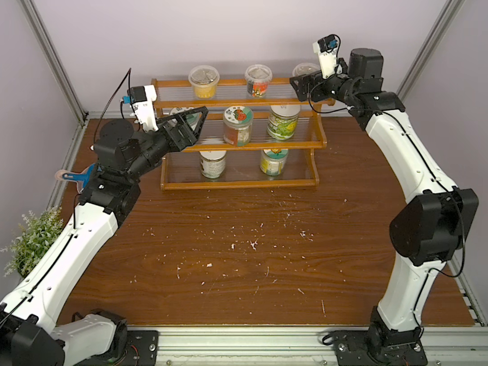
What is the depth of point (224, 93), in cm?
89.4
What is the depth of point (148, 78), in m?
0.901
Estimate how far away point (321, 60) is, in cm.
76.0
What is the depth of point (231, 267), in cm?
86.8
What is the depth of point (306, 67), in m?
0.862
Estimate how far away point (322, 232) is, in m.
0.933
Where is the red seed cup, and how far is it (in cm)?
(258, 76), 84.1 cm
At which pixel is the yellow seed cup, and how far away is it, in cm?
(203, 78), 83.7 cm
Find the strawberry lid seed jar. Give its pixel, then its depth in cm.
(238, 119), 88.8 cm
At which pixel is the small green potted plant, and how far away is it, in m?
(37, 230), 0.757 m
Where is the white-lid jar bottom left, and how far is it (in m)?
(212, 162), 0.968 m
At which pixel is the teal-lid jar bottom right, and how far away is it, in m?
(272, 162), 0.997 m
